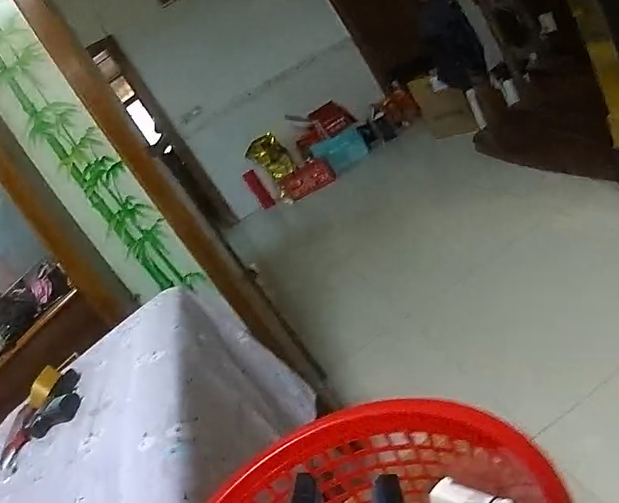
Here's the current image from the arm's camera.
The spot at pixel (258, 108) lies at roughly 172.4 in from the camera.
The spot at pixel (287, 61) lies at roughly 170.7 in from the camera.
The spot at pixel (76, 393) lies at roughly 25.2 in from the camera.
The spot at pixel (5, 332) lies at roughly 37.9 in from the camera.
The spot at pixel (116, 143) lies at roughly 38.1 in from the camera.
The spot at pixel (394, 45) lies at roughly 175.6 in from the camera.
